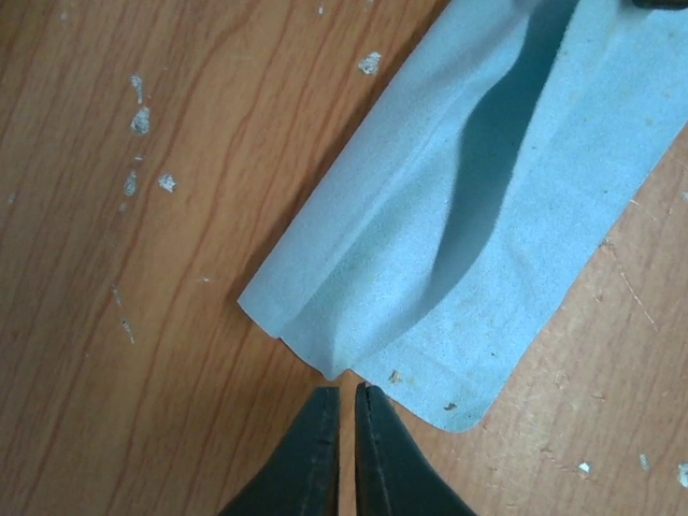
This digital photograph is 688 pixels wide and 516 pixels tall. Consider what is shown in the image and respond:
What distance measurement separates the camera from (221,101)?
0.347 ft

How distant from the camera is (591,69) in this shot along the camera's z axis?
0.104 meters

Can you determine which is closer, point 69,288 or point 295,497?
point 295,497

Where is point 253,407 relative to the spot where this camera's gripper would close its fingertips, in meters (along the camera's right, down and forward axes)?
(-0.024, 0.003, 0.012)

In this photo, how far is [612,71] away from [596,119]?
13 millimetres

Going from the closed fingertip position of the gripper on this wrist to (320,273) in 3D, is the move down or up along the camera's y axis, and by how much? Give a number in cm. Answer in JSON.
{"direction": "up", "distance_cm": 3.1}

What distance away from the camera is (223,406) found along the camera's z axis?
10.6 cm

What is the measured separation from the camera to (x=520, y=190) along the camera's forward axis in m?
0.108

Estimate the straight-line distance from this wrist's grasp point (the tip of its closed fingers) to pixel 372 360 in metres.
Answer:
0.016

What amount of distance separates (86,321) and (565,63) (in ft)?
0.440

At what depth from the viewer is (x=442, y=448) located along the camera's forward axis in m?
0.108

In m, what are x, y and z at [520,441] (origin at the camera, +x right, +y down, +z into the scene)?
(0.047, 0.048, 0.109)

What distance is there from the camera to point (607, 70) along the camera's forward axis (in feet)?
0.355

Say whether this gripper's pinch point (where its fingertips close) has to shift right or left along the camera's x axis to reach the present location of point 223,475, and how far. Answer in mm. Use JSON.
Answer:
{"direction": "left", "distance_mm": 31}

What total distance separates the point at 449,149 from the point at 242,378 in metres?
0.077

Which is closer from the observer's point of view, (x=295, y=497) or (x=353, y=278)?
(x=295, y=497)

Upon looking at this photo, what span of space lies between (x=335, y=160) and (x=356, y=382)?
5.6 centimetres

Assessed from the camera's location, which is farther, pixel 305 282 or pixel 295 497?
pixel 305 282

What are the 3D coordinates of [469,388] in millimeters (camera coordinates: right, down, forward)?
(33, 33, 108)

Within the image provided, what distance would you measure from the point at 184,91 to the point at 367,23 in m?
0.050

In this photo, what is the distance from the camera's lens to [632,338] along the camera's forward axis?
11.0 cm

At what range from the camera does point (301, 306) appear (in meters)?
0.102

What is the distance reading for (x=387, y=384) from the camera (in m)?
0.107

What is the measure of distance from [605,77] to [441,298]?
0.072 meters

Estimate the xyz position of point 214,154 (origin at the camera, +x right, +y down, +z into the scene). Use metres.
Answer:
(-0.032, -0.026, 0.106)
